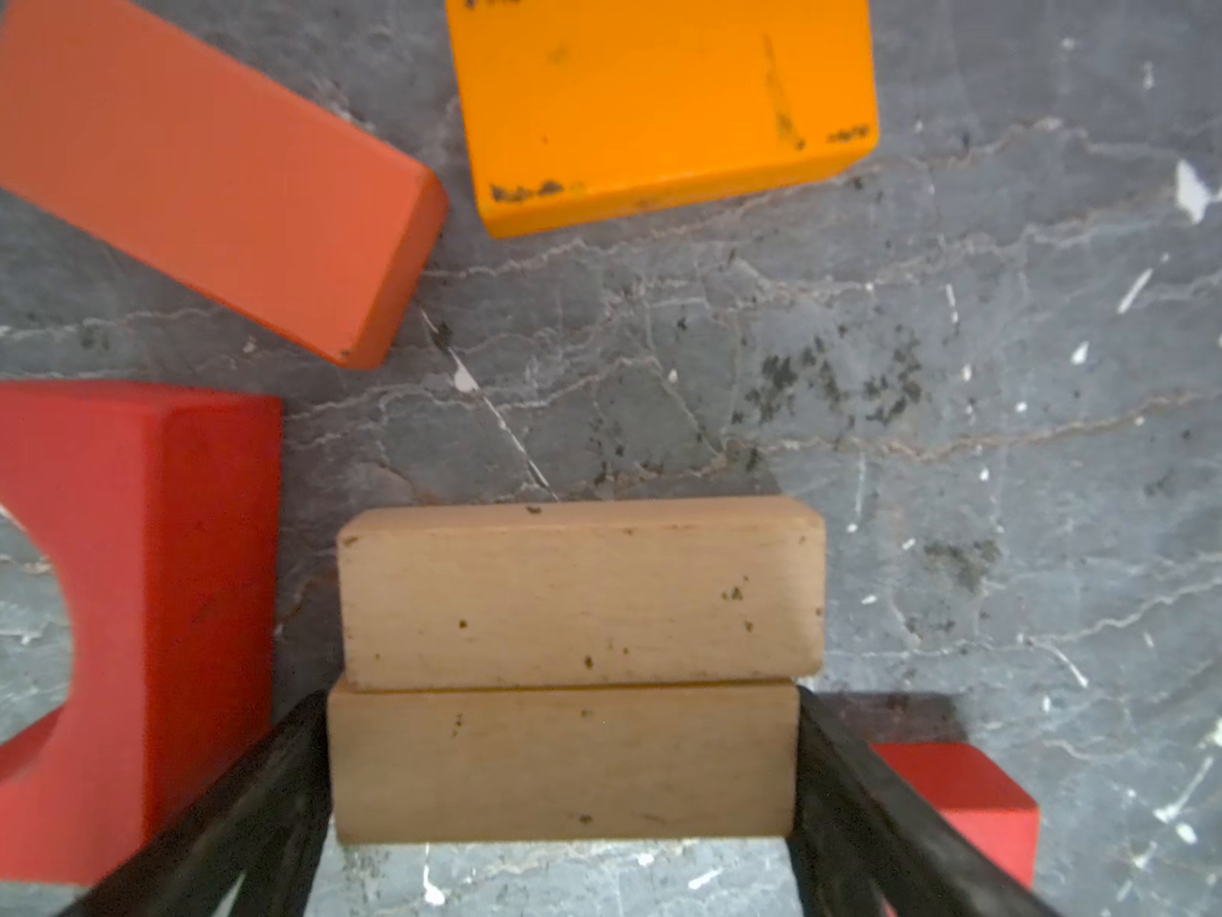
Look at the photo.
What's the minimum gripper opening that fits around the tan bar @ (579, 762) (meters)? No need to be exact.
0.02
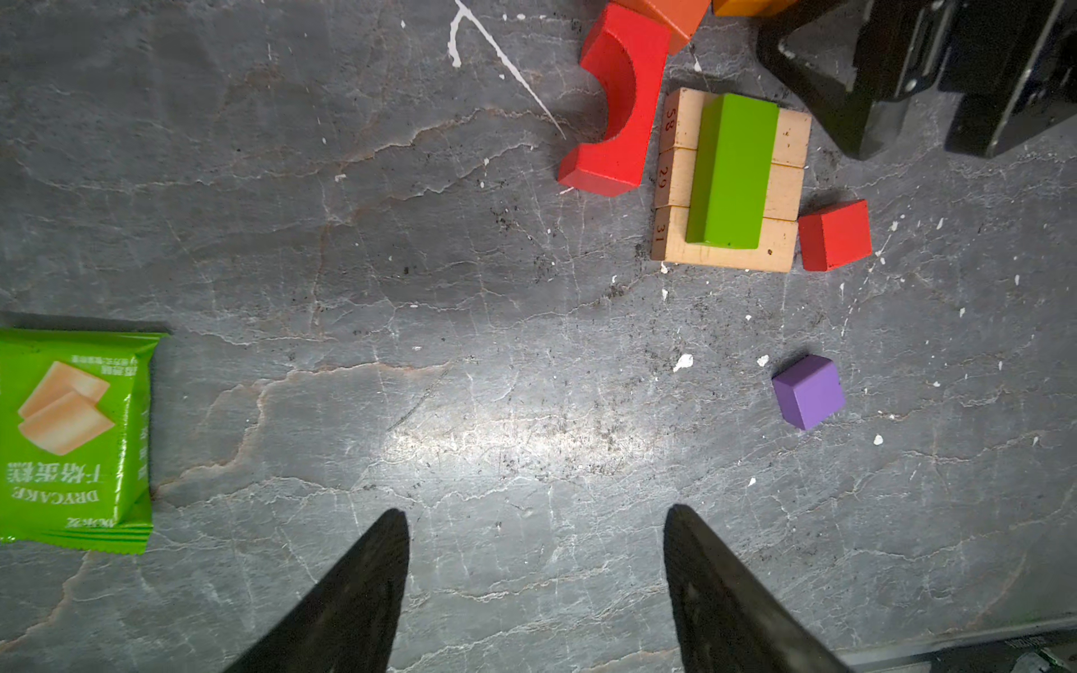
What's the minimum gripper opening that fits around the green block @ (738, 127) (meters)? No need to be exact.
0.03
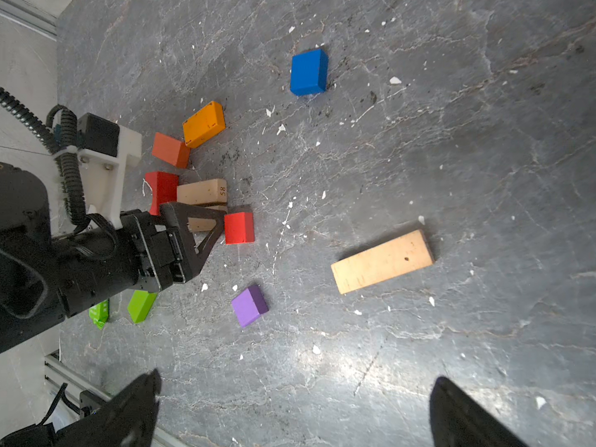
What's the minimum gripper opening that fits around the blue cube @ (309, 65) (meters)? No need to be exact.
0.03
